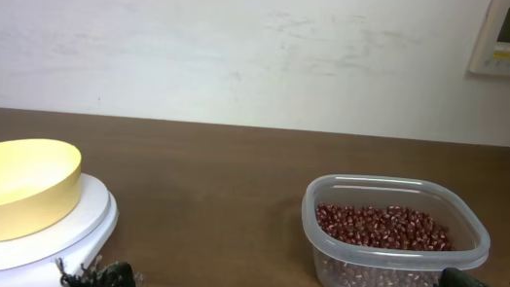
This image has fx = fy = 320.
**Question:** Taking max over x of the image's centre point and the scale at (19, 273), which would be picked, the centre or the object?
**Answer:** The centre

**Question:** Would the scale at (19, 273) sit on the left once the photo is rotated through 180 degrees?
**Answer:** No

